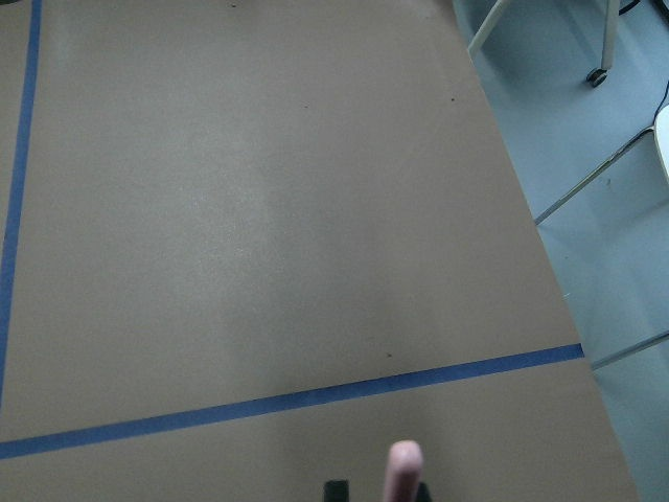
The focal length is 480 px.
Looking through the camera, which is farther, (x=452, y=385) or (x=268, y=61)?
(x=268, y=61)

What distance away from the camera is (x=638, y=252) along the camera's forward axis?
1377 millimetres

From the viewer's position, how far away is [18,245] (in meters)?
0.353

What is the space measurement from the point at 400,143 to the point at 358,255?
11.2 cm

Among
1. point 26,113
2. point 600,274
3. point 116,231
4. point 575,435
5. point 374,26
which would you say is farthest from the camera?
point 600,274

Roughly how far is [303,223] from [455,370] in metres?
0.155

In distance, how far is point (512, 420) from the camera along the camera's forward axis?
322mm

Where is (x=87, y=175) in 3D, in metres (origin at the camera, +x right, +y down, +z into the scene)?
(-0.196, -0.059, 0.380)

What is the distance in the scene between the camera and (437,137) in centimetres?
41.7

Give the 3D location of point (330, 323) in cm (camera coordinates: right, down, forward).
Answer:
(-0.4, 5.3, 34.3)

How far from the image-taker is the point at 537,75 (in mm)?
1630

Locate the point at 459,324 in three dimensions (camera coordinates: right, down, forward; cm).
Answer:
(8.9, 5.4, 34.8)

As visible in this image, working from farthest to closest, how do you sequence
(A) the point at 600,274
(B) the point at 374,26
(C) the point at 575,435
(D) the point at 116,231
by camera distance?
(A) the point at 600,274, (B) the point at 374,26, (D) the point at 116,231, (C) the point at 575,435

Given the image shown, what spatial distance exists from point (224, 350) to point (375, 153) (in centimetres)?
20.1

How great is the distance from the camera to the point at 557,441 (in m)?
0.319

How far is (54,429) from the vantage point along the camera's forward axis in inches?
11.93

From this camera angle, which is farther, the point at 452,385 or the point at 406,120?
the point at 406,120

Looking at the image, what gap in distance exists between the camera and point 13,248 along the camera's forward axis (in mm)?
352

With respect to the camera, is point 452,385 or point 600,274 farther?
point 600,274

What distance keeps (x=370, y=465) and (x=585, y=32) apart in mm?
1907

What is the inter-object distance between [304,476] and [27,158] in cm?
32.2

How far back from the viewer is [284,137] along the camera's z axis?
407mm

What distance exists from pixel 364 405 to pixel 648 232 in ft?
4.637
